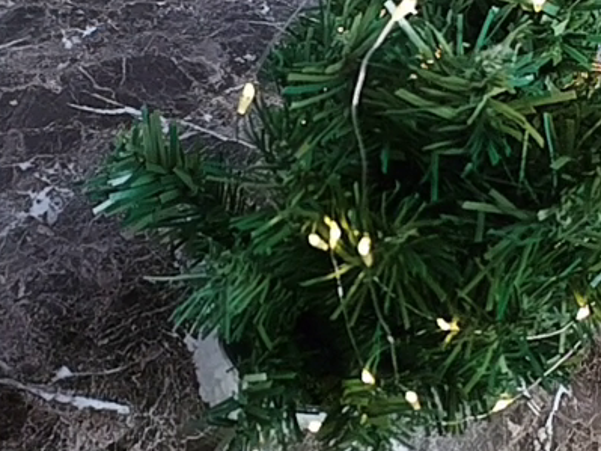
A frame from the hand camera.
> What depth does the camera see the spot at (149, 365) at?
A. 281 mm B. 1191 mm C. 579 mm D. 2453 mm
A
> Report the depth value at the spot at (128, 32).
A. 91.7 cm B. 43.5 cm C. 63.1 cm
B
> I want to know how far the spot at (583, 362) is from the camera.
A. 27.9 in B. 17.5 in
B
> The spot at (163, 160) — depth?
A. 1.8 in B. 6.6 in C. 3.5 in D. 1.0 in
B
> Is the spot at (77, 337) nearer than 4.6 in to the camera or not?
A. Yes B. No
B
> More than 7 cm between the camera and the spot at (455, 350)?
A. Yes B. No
A
